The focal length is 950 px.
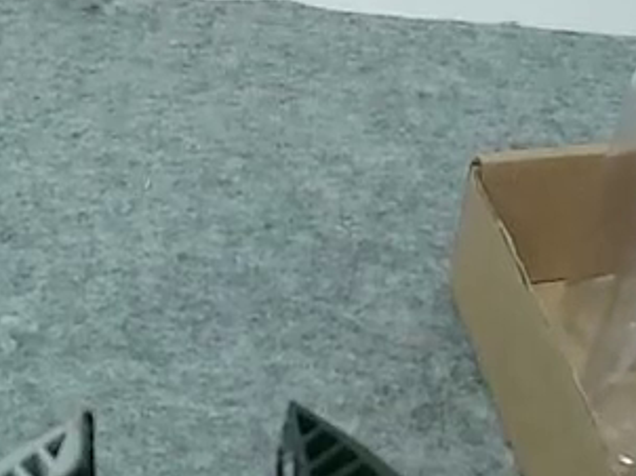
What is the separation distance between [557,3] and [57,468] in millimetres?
396

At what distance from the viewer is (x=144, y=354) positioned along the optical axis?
289 millimetres

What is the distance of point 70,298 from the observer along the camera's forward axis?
0.307 meters

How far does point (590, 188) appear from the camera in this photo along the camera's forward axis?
30.1 cm

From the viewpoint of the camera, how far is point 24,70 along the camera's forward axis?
41.6 cm

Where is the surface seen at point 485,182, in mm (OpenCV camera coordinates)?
(49, -16, 293)

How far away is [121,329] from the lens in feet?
0.972

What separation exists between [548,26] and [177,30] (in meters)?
0.172

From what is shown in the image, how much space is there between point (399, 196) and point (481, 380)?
0.092 metres

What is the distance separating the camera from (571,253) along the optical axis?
1.036 feet

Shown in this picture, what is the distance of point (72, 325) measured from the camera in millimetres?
297

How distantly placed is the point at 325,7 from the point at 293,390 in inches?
9.66

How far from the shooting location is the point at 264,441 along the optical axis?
0.267 metres

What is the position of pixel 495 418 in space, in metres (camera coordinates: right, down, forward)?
(0.051, 0.052, 0.279)

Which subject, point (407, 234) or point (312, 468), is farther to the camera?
point (407, 234)

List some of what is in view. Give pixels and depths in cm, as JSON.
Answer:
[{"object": "box", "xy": [538, 378], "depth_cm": 25.1}]

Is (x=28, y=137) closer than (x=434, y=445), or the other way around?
(x=434, y=445)
